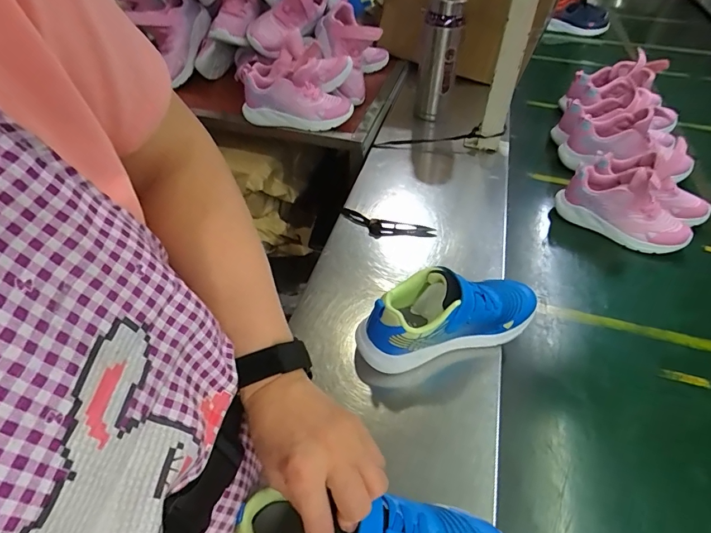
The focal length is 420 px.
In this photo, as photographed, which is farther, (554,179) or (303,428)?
(554,179)

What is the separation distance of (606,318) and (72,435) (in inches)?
24.43

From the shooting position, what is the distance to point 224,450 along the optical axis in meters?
0.290

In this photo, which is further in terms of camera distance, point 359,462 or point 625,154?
point 625,154

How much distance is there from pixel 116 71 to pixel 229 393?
20.8 cm

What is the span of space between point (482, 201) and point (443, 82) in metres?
0.313

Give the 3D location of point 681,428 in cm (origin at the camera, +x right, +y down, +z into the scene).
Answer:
(37.9, 18.9, 46.9)

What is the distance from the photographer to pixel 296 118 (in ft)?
2.637

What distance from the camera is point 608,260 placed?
703 mm

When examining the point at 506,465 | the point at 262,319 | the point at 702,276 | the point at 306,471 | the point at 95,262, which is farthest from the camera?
the point at 702,276

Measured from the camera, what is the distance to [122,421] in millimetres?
202

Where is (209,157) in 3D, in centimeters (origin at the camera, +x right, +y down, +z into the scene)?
(-11.6, -8.7, 34.0)

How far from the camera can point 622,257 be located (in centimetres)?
68.9

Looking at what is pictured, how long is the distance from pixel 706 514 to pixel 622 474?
8.2cm

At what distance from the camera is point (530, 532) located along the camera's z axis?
39.8 centimetres

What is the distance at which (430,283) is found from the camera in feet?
1.596

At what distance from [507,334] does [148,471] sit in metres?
0.408

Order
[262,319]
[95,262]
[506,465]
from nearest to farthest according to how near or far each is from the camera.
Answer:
[95,262] → [262,319] → [506,465]

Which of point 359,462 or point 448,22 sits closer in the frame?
point 359,462

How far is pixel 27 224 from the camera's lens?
0.178 meters

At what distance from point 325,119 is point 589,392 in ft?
2.106

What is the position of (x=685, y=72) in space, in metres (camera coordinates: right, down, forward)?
(0.920, -0.539, 1.121)

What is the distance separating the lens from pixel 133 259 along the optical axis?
219 millimetres
